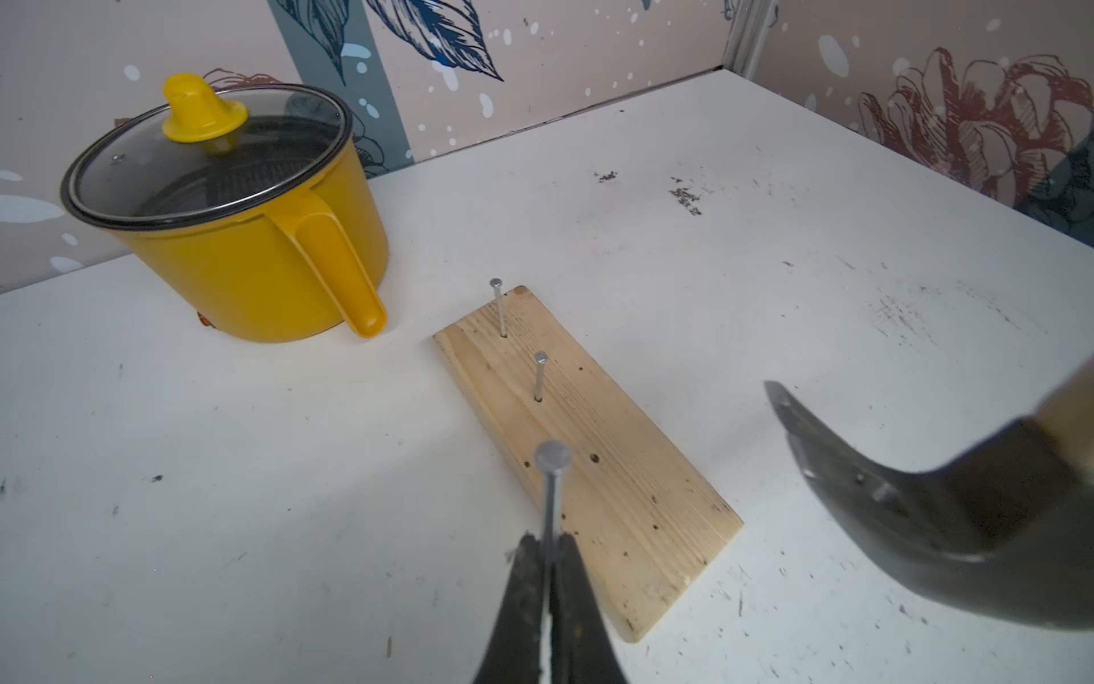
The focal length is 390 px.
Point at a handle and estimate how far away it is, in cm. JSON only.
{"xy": [298, 212], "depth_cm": 22.6}
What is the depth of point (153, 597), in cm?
21.6
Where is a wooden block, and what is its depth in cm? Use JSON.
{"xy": [651, 523], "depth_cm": 19.8}
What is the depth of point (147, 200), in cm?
22.2
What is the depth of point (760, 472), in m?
0.251
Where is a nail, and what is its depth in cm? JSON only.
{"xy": [541, 357], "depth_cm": 24.3}
